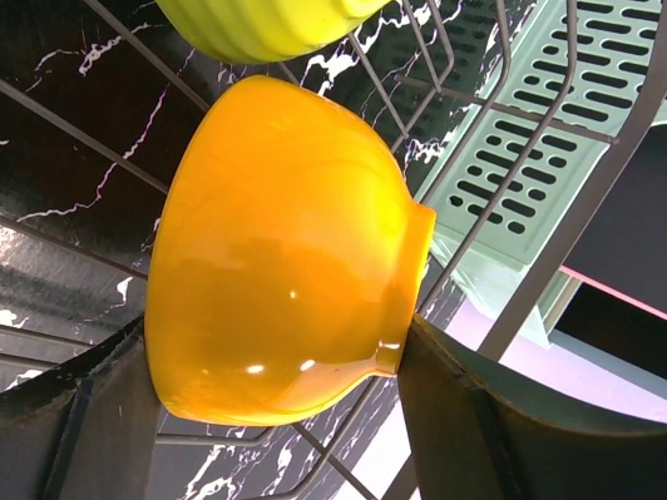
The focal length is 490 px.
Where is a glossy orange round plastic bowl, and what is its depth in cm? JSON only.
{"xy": [295, 236], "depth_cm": 11.1}
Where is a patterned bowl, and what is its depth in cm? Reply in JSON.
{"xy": [247, 5], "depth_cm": 11.9}
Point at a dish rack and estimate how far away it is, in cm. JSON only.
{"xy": [512, 129], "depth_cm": 32.6}
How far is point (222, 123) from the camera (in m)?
0.117
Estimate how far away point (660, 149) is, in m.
0.327
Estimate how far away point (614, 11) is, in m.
0.316
